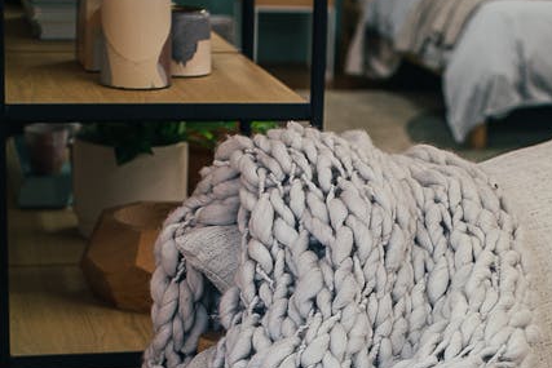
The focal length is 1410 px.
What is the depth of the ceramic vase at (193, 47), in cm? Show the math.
Opposite edges: (191, 8), (191, 78)
Physical size ≈ 10.8 cm
Apparent size = 78 - 8 = 70 px
Distance from the camera = focal length · physical size / apparent size = 1410 · 10.8 / 70 = 217.5 cm
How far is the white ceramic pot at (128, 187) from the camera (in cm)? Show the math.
Opposite edges: (72, 188), (187, 188)
Physical size ≈ 20.6 cm
Apparent size = 187 - 72 = 115 px
Distance from the camera = focal length · physical size / apparent size = 1410 · 20.6 / 115 = 252.6 cm
